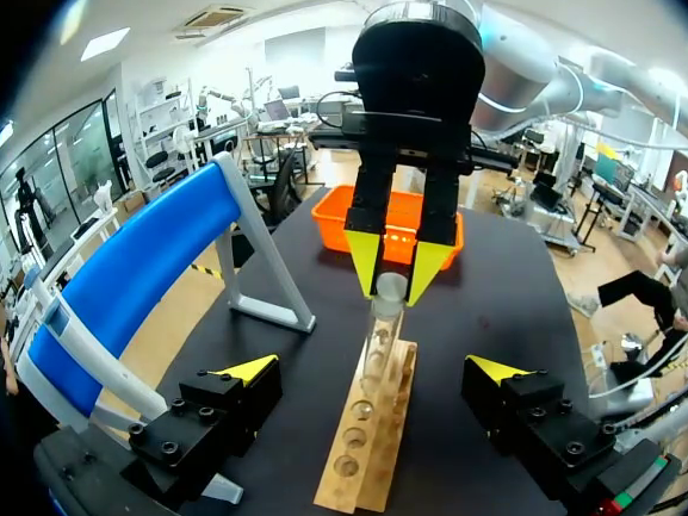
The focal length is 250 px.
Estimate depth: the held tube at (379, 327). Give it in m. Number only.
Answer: 0.153
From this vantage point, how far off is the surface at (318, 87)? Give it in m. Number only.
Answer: 4.614
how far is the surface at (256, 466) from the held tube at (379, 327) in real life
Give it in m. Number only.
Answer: 0.262
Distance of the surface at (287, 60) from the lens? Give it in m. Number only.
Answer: 4.338
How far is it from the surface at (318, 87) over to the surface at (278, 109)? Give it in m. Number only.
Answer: 3.619
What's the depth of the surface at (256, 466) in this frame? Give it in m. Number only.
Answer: 0.221
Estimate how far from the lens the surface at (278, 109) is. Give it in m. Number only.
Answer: 1.913
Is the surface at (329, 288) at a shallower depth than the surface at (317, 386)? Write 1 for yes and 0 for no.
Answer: 0
